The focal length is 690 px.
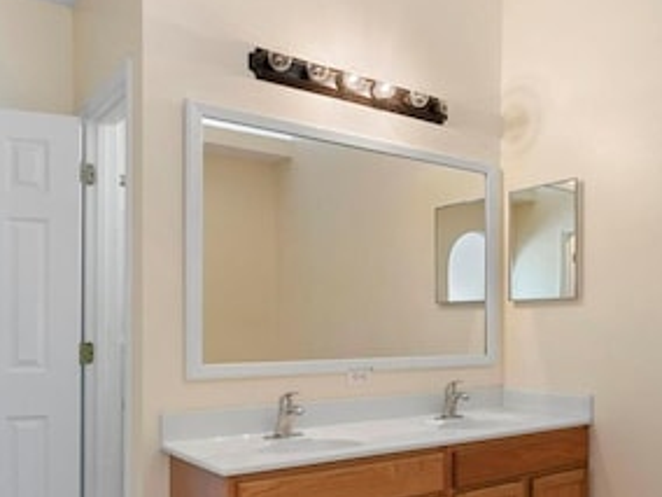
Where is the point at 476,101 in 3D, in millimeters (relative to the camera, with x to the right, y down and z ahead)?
(676, -661, 3146)

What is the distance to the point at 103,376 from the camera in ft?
10.3

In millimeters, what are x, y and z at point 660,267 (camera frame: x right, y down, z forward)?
(1220, 60, 2362)

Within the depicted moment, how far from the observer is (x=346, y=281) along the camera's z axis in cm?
278

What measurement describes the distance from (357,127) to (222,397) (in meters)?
1.17

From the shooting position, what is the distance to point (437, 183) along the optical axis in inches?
119

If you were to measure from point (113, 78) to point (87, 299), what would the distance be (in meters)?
0.94

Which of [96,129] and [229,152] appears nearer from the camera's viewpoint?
[229,152]

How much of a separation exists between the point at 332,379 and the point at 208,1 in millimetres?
1385

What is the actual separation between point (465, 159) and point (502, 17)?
74cm

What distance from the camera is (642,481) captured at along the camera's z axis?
92.2 inches

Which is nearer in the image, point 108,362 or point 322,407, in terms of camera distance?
point 322,407

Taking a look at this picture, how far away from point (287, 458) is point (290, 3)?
1672 mm

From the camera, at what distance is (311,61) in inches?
109

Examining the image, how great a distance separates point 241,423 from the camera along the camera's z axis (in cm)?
244

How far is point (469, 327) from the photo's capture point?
2985 mm

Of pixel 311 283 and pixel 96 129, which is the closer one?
pixel 311 283

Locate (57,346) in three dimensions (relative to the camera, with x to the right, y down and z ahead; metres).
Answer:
(-1.08, 0.42, 3.09)

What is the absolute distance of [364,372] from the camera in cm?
273

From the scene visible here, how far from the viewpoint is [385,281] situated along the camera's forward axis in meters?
2.86

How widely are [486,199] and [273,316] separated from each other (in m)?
1.14
